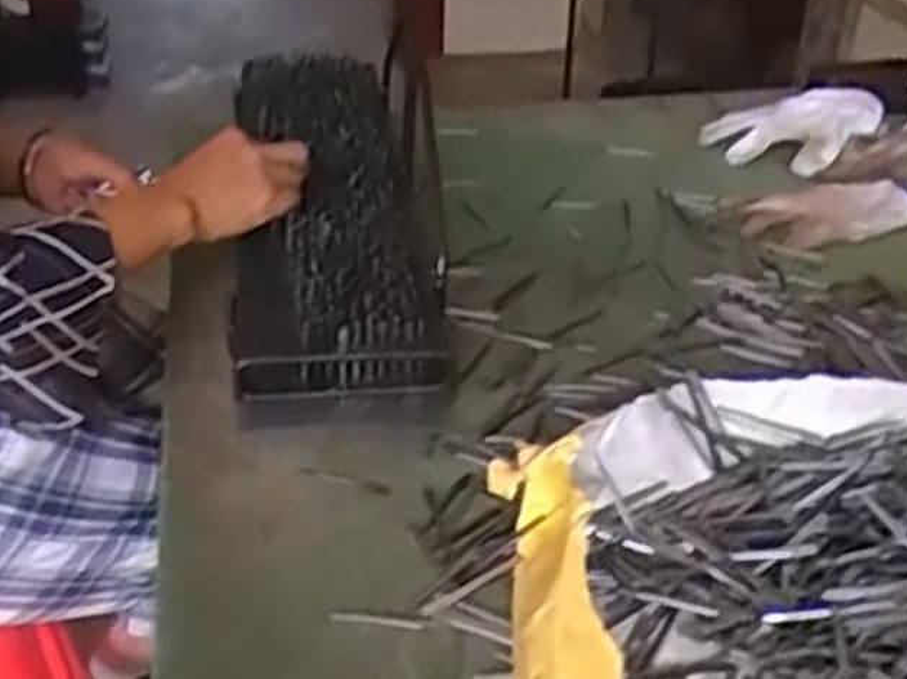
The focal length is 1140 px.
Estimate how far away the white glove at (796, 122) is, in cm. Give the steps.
Opposite edges: (702, 145), (874, 95)
Real span ≈ 19.1 cm
Apparent span = √((874 - 702)² + (145 - 95)²) = 179 px
Depth = focal length × real span / apparent span = 1140 × 19.1 / 179 = 121.6 cm
